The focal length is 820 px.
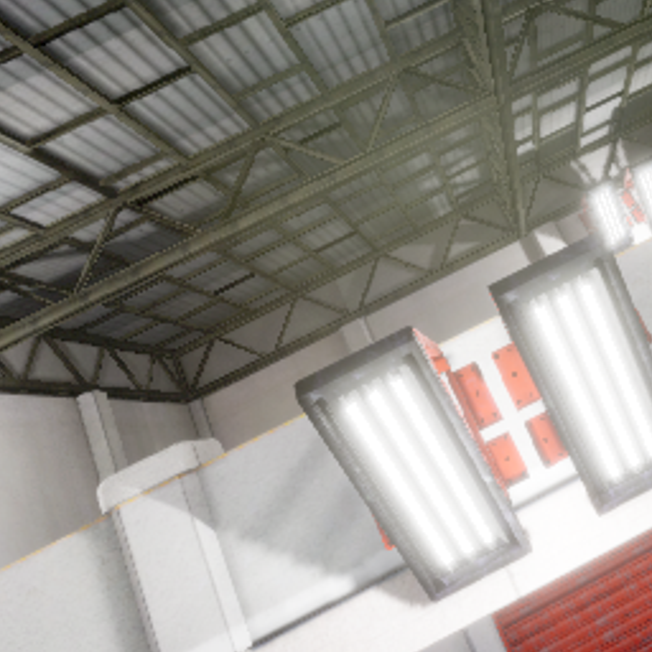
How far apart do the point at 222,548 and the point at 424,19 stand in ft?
20.8

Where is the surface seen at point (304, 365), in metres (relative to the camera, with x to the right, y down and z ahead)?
(-0.29, 0.62, 17.57)

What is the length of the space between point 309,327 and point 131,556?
1241cm

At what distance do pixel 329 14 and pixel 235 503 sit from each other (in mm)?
5239

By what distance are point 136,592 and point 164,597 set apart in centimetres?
20

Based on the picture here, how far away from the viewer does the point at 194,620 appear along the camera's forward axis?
518cm

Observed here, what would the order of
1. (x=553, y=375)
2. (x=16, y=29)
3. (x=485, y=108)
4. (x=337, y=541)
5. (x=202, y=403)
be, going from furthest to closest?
1. (x=202, y=403)
2. (x=485, y=108)
3. (x=16, y=29)
4. (x=337, y=541)
5. (x=553, y=375)

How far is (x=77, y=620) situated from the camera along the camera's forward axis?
551 cm

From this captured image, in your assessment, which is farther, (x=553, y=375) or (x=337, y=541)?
(x=337, y=541)

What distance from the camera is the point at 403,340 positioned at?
3.85 m

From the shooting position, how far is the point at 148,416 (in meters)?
16.0

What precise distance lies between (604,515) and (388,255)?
12842mm

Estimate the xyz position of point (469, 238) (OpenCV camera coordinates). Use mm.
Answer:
(3087, -1903, 16919)

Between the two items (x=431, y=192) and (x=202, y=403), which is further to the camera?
(x=202, y=403)

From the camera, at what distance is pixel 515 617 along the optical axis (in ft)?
52.7

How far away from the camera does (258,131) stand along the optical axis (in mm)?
10059

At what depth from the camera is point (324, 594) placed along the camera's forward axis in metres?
5.08

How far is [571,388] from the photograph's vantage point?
13.5 feet

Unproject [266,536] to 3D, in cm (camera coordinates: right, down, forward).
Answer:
(-28, 112, 520)

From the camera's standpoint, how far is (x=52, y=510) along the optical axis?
40.3 feet

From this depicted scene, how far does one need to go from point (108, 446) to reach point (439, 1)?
857cm

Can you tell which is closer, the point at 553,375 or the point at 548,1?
the point at 553,375

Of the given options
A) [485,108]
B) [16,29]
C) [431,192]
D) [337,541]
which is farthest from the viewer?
[431,192]
